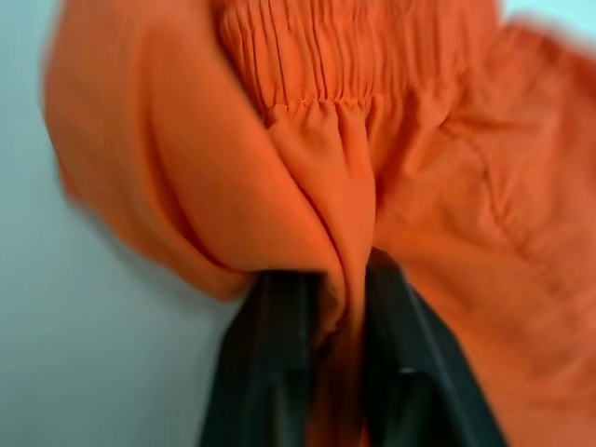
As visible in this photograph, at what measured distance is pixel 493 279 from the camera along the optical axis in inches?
3.69

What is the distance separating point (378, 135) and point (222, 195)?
4.9 cm

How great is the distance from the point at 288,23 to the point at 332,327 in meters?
0.07

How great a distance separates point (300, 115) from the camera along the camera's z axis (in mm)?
83

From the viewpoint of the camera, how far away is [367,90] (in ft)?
0.30

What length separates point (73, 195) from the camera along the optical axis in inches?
3.40

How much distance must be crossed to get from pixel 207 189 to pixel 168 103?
1.9 cm

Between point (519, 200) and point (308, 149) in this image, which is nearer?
point (308, 149)

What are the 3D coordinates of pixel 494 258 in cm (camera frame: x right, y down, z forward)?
(5.3, 0.9, 9.6)

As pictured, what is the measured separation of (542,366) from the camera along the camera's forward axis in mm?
92

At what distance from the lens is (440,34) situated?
98 millimetres

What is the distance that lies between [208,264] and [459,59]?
0.09 m

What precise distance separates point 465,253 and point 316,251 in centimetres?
5.1

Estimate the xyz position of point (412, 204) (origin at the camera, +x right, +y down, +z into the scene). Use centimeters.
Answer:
(3.1, -0.5, 9.5)

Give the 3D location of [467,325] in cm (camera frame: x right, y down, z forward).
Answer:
(4.4, 2.6, 9.2)

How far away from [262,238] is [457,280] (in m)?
0.06

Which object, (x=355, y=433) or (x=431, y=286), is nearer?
(x=355, y=433)

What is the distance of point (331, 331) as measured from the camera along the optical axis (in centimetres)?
6.8

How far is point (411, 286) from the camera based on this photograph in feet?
0.22

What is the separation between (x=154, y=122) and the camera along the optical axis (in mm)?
72

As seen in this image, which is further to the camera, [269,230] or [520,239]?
[520,239]
